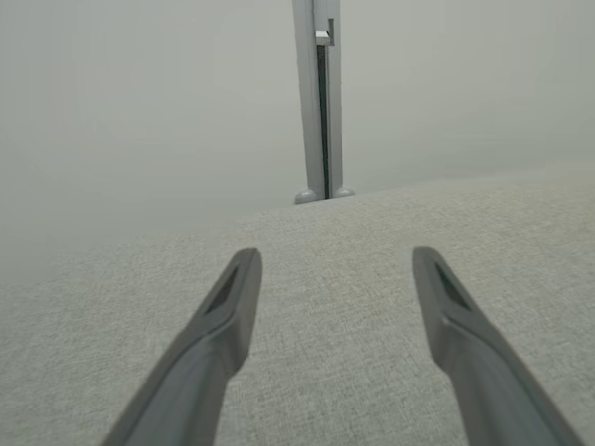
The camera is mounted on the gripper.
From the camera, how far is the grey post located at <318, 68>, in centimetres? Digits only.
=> 60.5
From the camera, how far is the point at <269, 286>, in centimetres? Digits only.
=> 23.6
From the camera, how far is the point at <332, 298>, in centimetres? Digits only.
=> 21.7
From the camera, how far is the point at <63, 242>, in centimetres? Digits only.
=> 64.7
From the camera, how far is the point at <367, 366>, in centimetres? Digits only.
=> 17.2
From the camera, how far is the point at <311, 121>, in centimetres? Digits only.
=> 63.5
